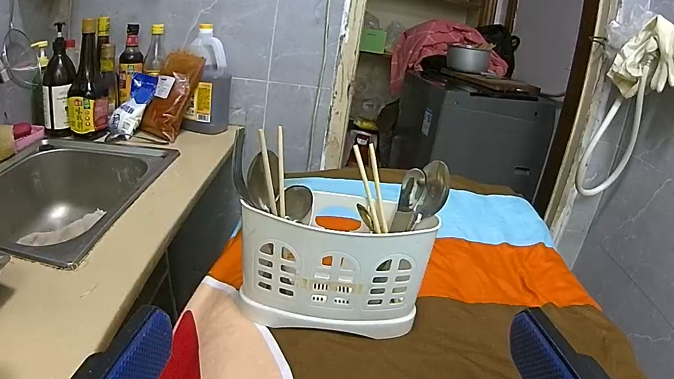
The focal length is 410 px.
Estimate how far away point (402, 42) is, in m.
2.027
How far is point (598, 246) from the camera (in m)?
1.062
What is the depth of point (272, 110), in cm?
98.3
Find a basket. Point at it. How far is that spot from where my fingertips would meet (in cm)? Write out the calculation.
Where the fingertips would meet: pixel (341, 301), depth: about 13.1 cm
Basket: pixel (305, 275), depth: about 36.7 cm
Ahead = object depth - fingertip depth = 36.7 - 13.1 = 23.6 cm
Right of the fingertips: about -3.3 cm
Down from the fingertips: about 3.9 cm
Total distance = sqrt(ahead^2 + right^2 + down^2) = sqrt(23.6^2 + (-3.3)^2 + 3.9^2) = 24.1 cm
